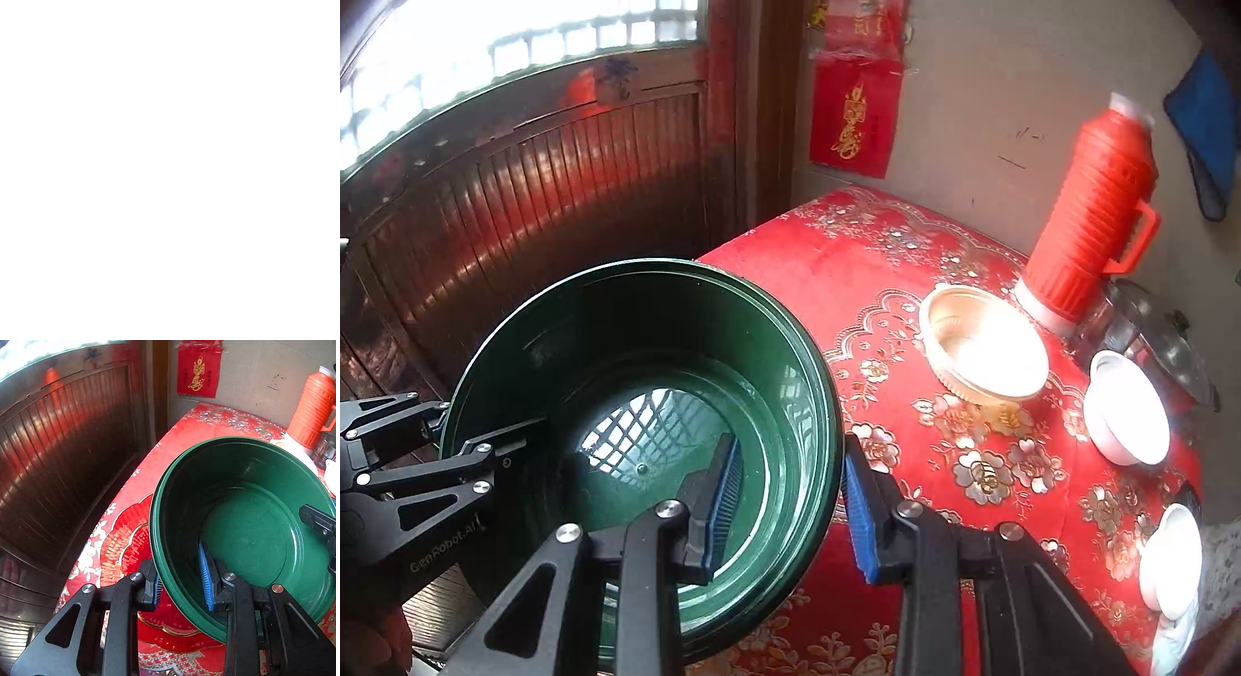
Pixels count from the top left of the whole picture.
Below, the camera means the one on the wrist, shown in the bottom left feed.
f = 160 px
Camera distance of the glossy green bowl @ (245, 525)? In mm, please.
Around 151 mm
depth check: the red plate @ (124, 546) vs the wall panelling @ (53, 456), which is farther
The wall panelling
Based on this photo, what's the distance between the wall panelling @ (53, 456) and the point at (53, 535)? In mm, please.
Around 220 mm
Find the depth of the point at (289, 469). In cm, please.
Around 13 cm
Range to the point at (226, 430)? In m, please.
Around 0.42 m
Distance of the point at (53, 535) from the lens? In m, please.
Around 0.37 m
